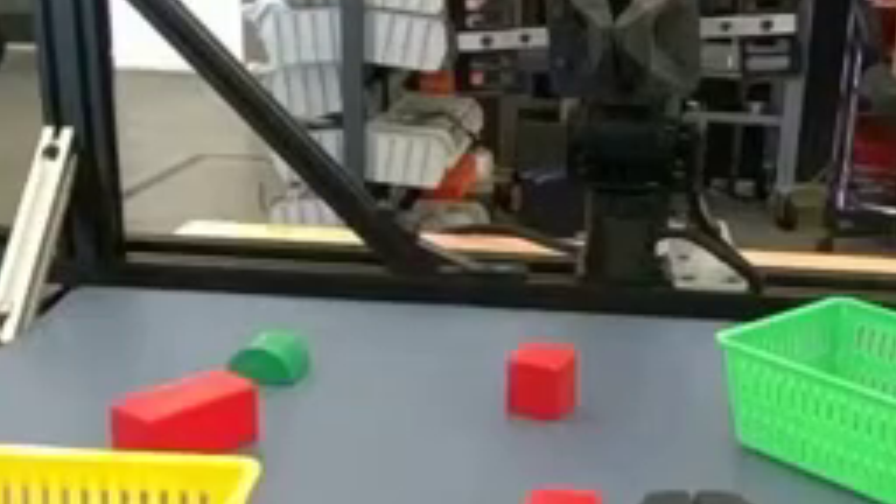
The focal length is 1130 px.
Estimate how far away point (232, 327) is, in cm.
68.8
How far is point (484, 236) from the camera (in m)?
0.877
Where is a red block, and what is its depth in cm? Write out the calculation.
Location: (197, 418)
Edge pixels: (113, 411), (257, 411)
Apparent span = 257 - 113 = 144 px
True span ≈ 6.3 cm
Depth = focal length * true span / apparent span = 1130 * 6.3 / 144 = 49.4 cm
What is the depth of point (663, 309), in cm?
74.4
